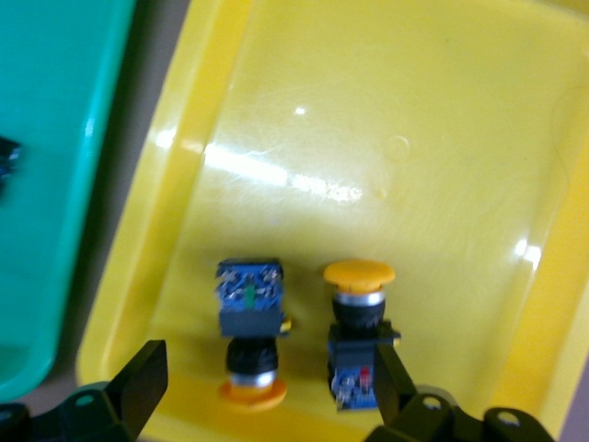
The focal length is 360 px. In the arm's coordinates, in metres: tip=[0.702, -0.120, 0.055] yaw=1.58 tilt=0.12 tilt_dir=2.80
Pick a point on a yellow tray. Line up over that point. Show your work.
Yellow tray: at (415, 121)
Where the gripper would land: (274, 333)
Error right in the image ≈ 0.086 m
Error up in the image ≈ 0.119 m
Image right, in the arm's axes = (cos(yaw), sin(yaw)) = (cos(1.58), sin(1.58)) = (-0.009, 1.000)
Image up, in the arm's axes = (-sin(yaw), cos(yaw)) = (-1.000, -0.009)
Move = error right × image right + error up × image up = 0.086 × (-0.009, 1.000) + 0.119 × (-1.000, -0.009) = (-0.120, 0.085) m
Goal = tip + move = (0.702, -0.120) + (-0.120, 0.085) = (0.582, -0.035) m
Length of the move = √((-0.120)² + 0.085²) = 0.147 m
Lined up before the move (within 0.02 m)? 0.147 ≥ 0.02, so no
